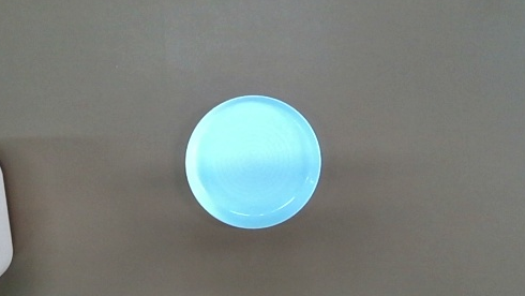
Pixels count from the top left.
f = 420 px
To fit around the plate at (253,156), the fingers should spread 18.6 centimeters.
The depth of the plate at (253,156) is 58.1 centimeters.
